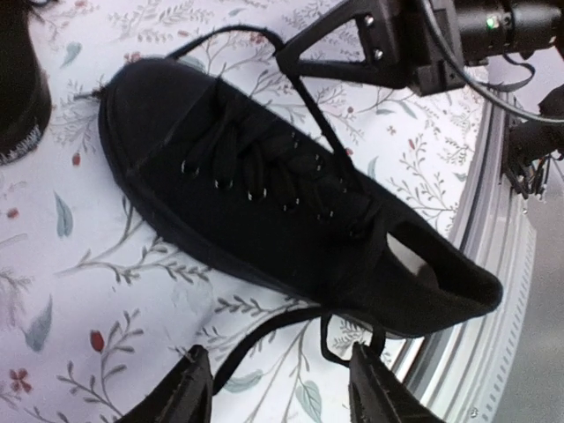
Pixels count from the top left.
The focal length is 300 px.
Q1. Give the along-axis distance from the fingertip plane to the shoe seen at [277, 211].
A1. Around 6 cm to go.

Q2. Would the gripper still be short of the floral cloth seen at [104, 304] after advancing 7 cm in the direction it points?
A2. no

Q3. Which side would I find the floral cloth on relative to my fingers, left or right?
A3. That's left.

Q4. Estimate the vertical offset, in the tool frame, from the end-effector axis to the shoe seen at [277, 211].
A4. Move the gripper 3 cm up.

